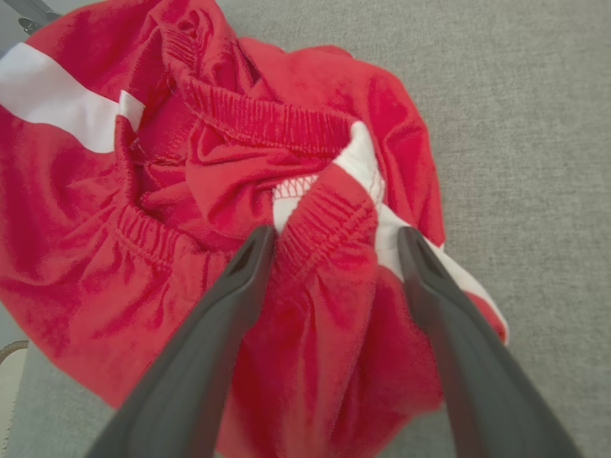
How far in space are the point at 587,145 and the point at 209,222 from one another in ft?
0.458

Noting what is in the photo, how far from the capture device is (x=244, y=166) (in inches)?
4.61

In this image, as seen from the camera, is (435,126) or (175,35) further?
(175,35)

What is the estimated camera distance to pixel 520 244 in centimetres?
10.0

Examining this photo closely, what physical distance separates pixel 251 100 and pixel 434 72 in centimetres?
8.1

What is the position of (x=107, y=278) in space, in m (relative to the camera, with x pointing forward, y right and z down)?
(0.126, -0.078, 0.019)

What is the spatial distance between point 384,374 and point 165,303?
8.0cm

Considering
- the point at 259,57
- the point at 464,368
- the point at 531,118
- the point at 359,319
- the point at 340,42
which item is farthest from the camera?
the point at 340,42

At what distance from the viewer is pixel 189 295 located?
0.365 ft

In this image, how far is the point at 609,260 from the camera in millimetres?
90

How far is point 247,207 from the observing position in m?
0.115

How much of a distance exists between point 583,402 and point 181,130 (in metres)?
0.193

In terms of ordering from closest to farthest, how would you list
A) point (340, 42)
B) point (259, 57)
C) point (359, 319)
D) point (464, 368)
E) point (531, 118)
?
point (464, 368) < point (359, 319) < point (531, 118) < point (259, 57) < point (340, 42)

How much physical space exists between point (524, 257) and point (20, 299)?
195mm

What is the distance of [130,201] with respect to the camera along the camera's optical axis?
0.128 metres

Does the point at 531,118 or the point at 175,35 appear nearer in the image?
the point at 531,118

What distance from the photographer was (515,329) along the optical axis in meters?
0.094

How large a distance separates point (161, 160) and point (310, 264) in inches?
4.12

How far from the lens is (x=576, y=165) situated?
10.1 cm

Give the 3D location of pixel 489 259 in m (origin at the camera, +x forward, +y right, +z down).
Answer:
(0.102, 0.062, 0.010)

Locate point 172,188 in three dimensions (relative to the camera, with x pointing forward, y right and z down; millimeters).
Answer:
(134, -56, -17)

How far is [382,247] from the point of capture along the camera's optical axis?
0.096 meters
